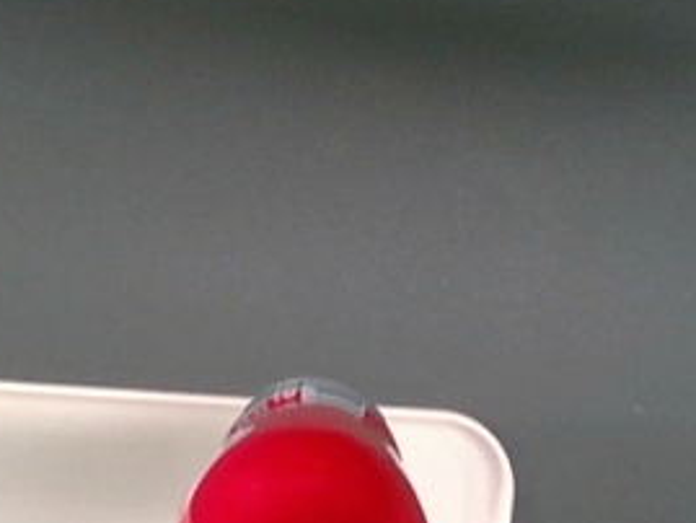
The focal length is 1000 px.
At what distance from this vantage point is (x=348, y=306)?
43.9cm

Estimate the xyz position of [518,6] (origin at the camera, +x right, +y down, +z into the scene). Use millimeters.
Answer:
(74, -110, 442)

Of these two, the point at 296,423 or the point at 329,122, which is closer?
the point at 296,423

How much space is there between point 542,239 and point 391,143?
7.9 centimetres

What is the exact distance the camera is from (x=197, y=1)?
0.431 m

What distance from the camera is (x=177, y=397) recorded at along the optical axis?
435mm

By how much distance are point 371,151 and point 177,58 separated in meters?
0.092

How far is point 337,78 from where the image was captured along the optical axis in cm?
43.7

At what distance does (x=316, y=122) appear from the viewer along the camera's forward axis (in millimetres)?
436

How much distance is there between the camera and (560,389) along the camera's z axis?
1.470ft

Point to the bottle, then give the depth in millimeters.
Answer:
(301,516), 157 millimeters

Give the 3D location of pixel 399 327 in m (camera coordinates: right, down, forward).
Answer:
(0.023, 0.030, 0.442)

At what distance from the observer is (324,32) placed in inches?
17.15

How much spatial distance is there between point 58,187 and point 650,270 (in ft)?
0.863

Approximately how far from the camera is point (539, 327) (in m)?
0.447

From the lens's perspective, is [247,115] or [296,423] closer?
[296,423]

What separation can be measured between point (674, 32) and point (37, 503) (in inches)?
13.74
